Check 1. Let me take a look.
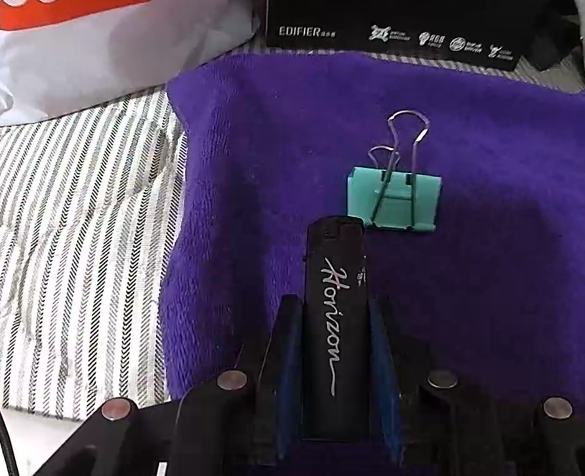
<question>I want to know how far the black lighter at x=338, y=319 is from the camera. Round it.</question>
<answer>approximately 0.12 m</answer>
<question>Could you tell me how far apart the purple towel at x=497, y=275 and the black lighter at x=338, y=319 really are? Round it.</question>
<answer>approximately 0.09 m</answer>
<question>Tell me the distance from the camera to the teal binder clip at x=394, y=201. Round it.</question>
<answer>approximately 0.17 m</answer>
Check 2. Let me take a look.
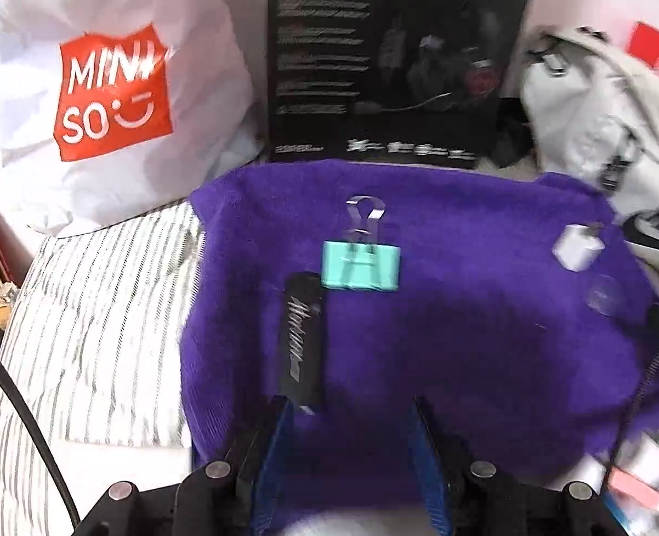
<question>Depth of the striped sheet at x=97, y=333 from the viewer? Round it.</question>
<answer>approximately 0.18 m</answer>
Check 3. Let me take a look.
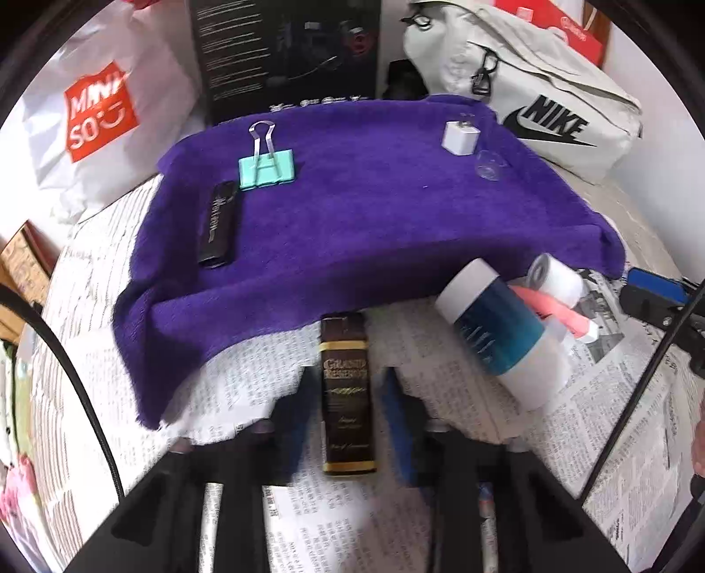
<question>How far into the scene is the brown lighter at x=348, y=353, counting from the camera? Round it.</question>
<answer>approximately 0.12 m</answer>
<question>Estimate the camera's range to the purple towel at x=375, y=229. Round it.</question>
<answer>approximately 0.17 m</answer>
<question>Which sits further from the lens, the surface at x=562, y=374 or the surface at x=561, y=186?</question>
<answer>the surface at x=561, y=186</answer>
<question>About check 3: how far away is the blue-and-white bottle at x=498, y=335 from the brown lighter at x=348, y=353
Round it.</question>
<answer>approximately 0.07 m</answer>
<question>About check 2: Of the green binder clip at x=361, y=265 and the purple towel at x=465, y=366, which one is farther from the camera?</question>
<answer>the green binder clip</answer>
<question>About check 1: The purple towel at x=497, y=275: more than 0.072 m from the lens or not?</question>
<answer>yes</answer>
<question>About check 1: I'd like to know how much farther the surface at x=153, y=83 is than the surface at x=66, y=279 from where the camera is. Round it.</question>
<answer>approximately 0.06 m</answer>
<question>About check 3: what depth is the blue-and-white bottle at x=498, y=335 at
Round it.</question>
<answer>approximately 0.11 m</answer>
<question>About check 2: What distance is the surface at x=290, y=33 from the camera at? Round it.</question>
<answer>approximately 0.21 m</answer>
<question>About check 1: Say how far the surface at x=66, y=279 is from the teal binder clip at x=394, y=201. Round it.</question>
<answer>approximately 0.16 m</answer>
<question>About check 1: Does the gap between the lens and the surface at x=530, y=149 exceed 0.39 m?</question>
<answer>no</answer>
